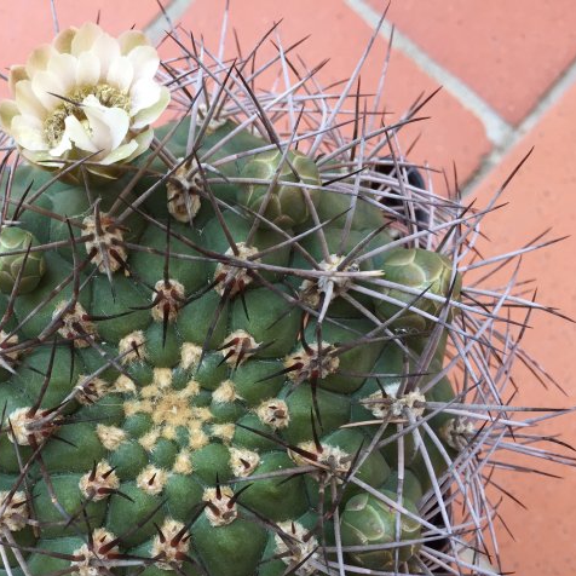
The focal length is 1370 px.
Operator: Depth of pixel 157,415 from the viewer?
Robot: Maybe 30.3 cm.
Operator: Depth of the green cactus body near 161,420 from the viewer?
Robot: Maybe 30.3 cm.
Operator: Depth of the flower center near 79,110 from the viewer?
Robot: Maybe 29.7 cm.
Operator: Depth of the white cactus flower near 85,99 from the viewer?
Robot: Maybe 29.5 cm.
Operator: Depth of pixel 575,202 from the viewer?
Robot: Maybe 48.0 cm.
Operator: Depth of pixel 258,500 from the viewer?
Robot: Maybe 29.4 cm.
